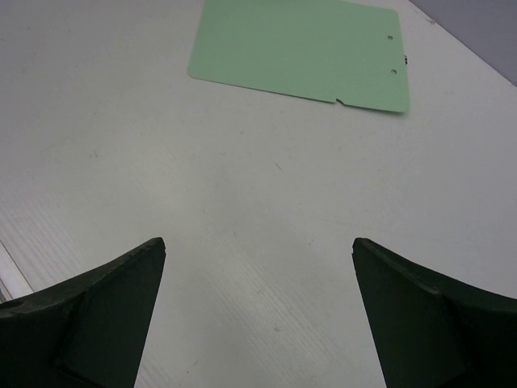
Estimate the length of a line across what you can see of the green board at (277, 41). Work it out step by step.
Actual size: about 31.1 cm
Edges: (199, 28), (404, 62)
Size in pixels = sqrt((404 - 199)^2 + (62 - 28)^2) = 208 px
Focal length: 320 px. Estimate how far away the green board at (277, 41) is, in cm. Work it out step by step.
Depth = focal length * actual size / size in pixels = 320 * 31.1 / 208 = 47.8 cm
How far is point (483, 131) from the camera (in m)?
0.46
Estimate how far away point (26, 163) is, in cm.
33.3
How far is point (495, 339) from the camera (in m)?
0.06
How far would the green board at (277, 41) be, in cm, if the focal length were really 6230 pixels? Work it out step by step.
Depth = focal length * actual size / size in pixels = 6230 * 31.1 / 208 = 931.5 cm
